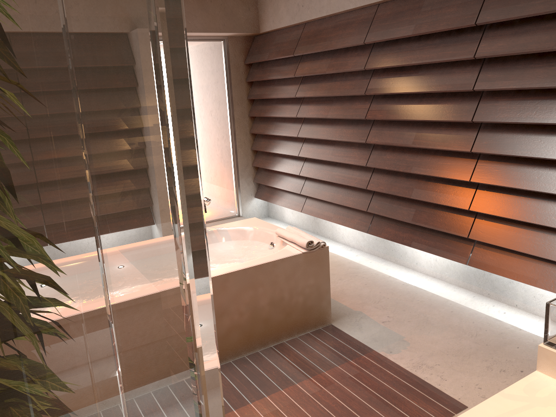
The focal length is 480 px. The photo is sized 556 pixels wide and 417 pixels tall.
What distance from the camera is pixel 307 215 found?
5099 mm

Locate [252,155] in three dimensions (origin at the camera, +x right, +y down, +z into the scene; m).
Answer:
(-0.30, -0.62, 5.56)

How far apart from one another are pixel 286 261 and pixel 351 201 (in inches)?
64.3

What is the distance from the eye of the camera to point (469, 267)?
342 cm

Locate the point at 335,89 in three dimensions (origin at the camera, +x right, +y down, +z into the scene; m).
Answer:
(0.49, -1.01, 4.09)

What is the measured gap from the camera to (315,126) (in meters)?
4.48

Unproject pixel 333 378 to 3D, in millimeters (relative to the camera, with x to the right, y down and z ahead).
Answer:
(274, 844, 2396)

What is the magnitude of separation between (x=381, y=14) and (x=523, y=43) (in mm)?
1246

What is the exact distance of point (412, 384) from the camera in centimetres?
230

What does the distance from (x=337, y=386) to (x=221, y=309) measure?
27.6 inches

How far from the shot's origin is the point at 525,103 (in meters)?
2.73

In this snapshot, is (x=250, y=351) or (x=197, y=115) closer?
(x=250, y=351)

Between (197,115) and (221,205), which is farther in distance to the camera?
(221,205)

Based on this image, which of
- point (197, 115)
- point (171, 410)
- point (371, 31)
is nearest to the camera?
point (171, 410)

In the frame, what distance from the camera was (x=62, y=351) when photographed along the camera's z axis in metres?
0.31

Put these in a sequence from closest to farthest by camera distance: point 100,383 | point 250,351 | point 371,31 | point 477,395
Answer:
point 100,383 < point 477,395 < point 250,351 < point 371,31

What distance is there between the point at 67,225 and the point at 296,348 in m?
2.52

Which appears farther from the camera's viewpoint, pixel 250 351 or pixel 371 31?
pixel 371 31

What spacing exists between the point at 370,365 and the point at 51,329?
238 centimetres

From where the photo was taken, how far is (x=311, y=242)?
9.04 ft

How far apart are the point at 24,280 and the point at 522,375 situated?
8.36 feet

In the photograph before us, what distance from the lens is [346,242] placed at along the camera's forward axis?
4599mm

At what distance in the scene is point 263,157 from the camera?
17.8ft
